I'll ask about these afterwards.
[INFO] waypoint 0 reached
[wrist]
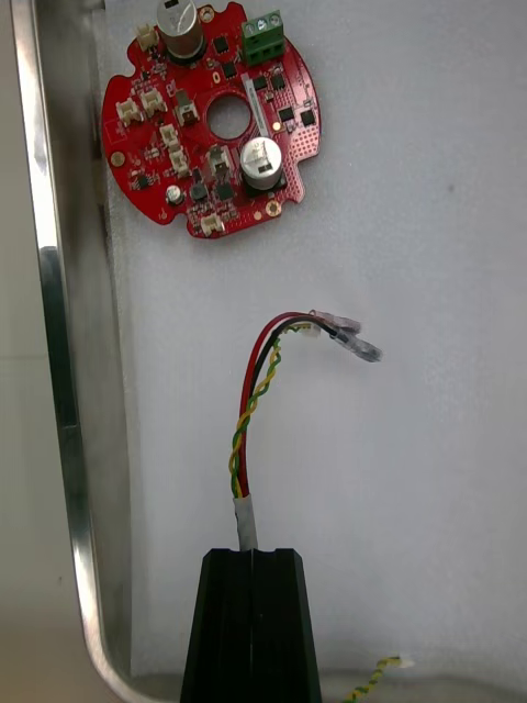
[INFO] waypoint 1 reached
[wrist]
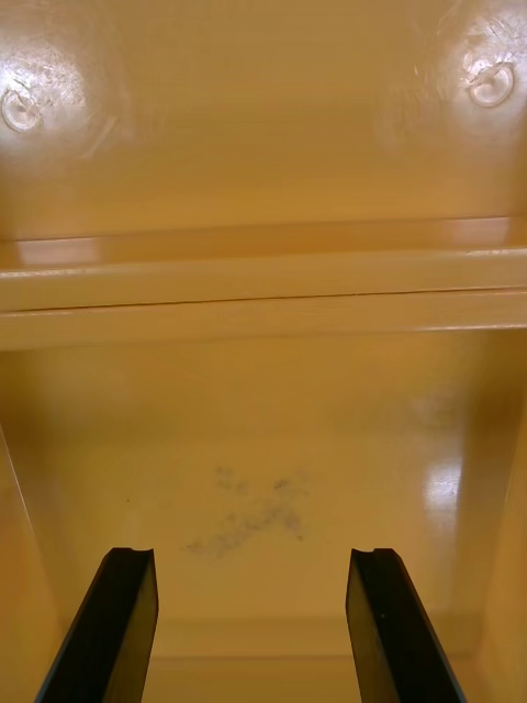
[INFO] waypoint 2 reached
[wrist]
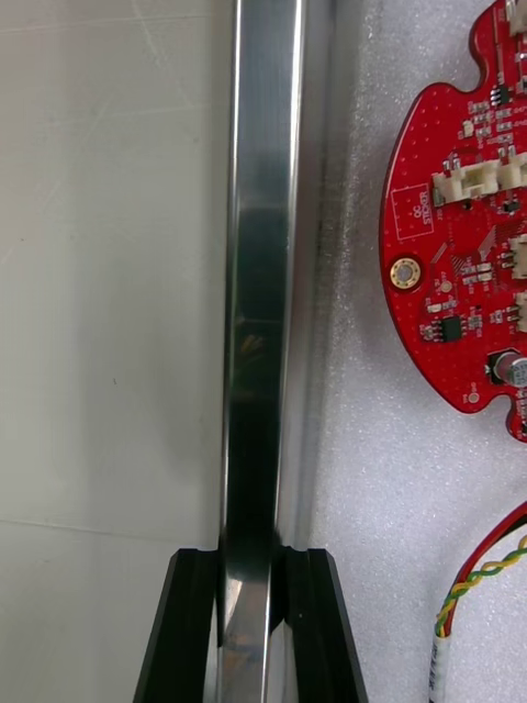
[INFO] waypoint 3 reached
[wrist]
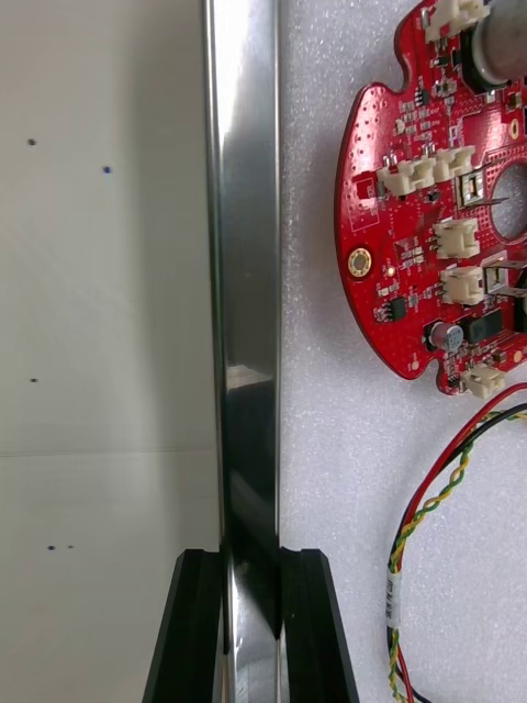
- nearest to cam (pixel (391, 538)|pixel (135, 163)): pixel (135, 163)
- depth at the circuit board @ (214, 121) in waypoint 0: 7 inches
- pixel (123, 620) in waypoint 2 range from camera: 5 inches
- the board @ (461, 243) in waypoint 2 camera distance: 3 inches
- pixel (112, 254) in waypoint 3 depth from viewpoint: 5 inches
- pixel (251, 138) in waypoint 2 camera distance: 3 inches
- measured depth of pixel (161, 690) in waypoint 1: 12 inches
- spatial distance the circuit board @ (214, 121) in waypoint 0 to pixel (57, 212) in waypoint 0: 3 inches
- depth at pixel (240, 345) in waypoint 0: 8 inches
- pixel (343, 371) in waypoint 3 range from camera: 6 inches
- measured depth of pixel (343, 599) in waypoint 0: 8 inches
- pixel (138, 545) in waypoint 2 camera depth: 5 inches
